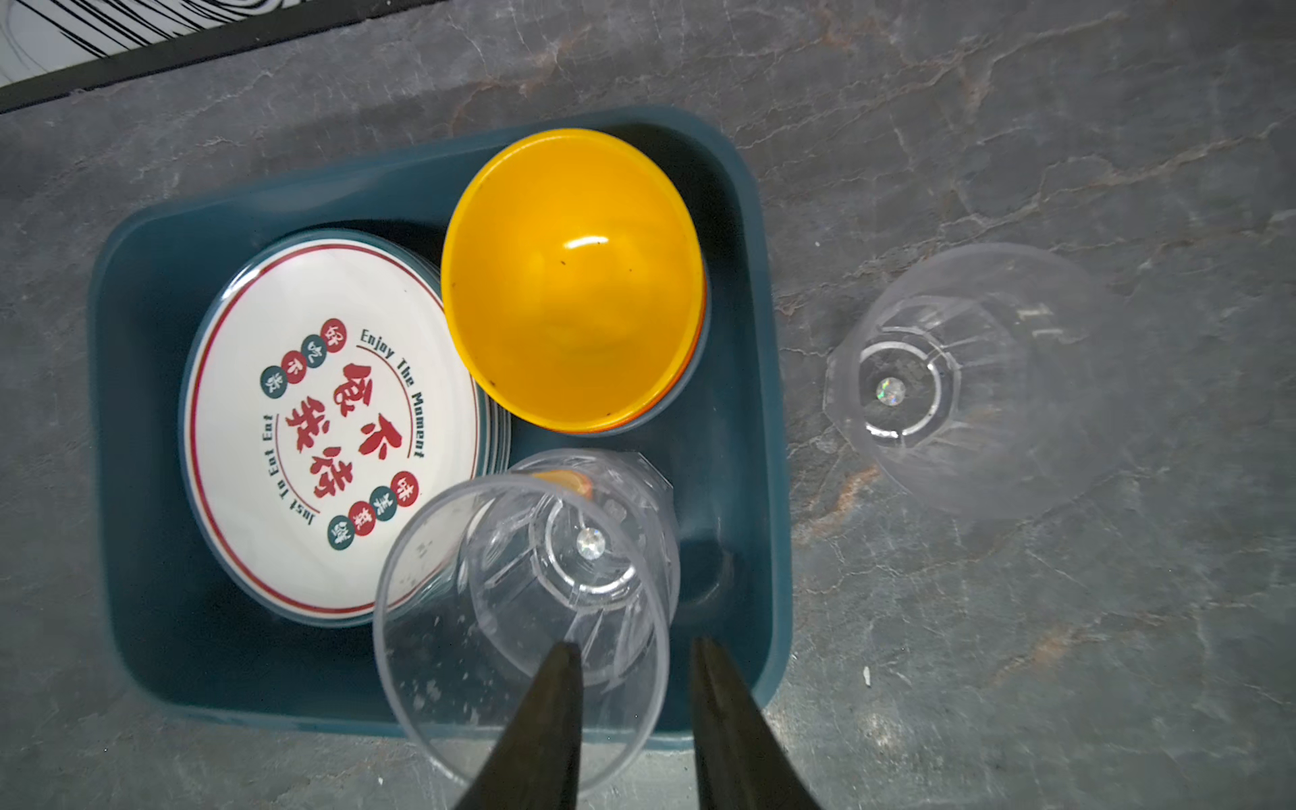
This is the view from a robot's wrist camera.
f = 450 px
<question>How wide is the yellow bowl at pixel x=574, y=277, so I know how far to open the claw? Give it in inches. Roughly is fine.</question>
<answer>~4 in</answer>
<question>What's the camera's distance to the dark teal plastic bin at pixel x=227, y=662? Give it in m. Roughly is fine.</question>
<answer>~0.26 m</answer>
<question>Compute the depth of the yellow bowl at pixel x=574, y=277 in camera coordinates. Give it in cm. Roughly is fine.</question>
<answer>~22 cm</answer>
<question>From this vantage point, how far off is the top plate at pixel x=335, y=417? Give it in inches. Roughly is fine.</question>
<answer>~10 in</answer>
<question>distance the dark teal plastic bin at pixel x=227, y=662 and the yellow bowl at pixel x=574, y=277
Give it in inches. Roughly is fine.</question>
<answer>~11 in</answer>
